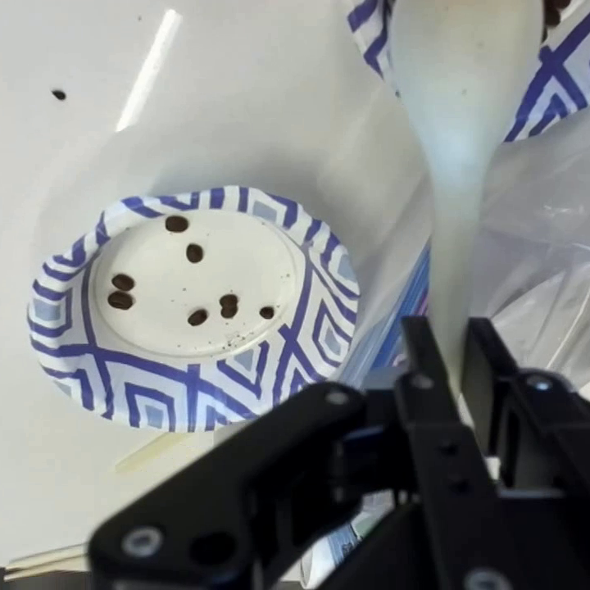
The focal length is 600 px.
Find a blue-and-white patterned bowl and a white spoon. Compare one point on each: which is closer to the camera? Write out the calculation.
Blue-and-white patterned bowl: pixel (150, 390), depth ≈ 32.1 cm
White spoon: pixel (463, 42), depth ≈ 13.9 cm
Comparison: 13.9 < 32.1
Answer: white spoon
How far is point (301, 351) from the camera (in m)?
0.326
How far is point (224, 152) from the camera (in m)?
0.267
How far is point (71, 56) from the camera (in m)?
0.227
